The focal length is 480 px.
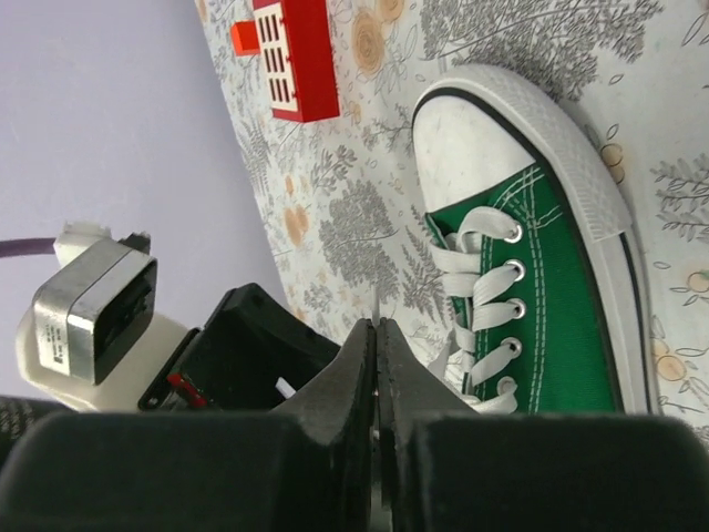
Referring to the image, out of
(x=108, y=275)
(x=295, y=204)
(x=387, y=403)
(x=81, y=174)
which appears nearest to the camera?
(x=387, y=403)

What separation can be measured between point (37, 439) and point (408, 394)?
0.062 metres

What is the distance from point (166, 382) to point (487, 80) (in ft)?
0.617

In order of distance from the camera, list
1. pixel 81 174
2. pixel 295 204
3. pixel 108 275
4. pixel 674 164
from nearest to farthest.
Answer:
pixel 674 164 < pixel 108 275 < pixel 295 204 < pixel 81 174

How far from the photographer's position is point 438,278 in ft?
1.069

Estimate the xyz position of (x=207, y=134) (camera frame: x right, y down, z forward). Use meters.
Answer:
(-0.219, -0.197, 0.731)

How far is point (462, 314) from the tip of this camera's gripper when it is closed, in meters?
0.082

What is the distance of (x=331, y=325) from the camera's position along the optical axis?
54.8 cm

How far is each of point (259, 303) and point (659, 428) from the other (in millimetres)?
222

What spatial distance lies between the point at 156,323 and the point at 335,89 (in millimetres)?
222

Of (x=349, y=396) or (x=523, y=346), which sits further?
(x=523, y=346)

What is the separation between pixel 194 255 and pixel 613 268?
645 millimetres

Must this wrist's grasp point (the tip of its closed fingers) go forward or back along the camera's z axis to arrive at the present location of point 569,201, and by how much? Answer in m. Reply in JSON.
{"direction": "forward", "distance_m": 0.030}

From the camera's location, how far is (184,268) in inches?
28.44

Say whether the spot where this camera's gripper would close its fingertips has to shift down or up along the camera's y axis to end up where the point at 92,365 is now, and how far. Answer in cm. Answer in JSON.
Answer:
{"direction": "down", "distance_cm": 1.9}

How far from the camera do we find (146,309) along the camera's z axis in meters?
0.217

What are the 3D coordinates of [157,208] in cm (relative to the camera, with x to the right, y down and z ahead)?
(-28.2, -8.2, 70.4)

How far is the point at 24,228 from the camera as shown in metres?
0.636

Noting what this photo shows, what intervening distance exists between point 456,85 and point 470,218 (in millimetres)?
56

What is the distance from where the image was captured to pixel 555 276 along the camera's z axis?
0.190 m

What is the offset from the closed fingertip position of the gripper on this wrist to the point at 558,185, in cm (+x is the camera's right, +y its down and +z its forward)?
(7.1, -5.1, 3.1)

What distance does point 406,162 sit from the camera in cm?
31.4

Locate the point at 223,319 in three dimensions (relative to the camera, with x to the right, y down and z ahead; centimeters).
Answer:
(-6.3, 2.6, 23.5)

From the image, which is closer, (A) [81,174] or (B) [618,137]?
(B) [618,137]

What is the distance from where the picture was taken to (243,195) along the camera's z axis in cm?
75.7

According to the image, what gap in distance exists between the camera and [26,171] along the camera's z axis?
635mm
